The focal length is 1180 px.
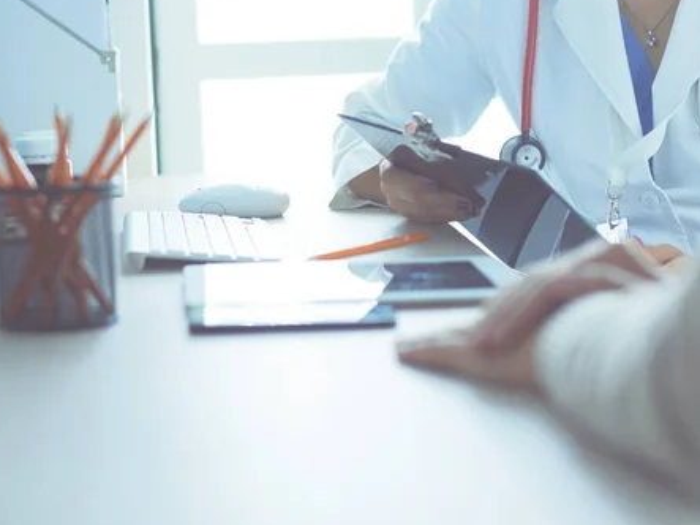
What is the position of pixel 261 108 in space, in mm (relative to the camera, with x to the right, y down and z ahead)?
(-219, -382, 2918)

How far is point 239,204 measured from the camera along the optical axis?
140 cm

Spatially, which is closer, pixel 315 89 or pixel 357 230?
pixel 357 230

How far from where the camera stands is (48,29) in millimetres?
1674

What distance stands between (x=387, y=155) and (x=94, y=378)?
0.71 m

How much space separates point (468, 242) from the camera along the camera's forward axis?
4.03ft

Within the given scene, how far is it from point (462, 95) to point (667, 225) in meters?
0.41

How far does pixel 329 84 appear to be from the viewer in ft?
9.61

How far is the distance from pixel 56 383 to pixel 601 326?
35 centimetres

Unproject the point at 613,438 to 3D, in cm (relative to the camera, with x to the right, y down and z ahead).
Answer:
(13, 9, 58)

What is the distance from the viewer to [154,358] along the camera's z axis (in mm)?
797

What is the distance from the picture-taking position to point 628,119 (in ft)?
4.85

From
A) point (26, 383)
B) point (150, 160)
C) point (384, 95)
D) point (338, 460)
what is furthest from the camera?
point (150, 160)

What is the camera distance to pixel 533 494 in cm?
55

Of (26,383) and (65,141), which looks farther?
(65,141)

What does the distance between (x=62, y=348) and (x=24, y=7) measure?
38.6 inches

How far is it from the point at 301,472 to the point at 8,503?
14cm

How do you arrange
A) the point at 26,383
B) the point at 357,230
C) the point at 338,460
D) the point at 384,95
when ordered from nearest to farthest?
the point at 338,460, the point at 26,383, the point at 357,230, the point at 384,95

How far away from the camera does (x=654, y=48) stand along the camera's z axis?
1539 millimetres

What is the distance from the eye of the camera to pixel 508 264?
113 cm

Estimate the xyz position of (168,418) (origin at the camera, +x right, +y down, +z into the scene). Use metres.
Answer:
(-0.10, 0.09, 0.67)

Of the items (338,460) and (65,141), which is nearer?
(338,460)

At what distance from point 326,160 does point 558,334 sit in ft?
7.74
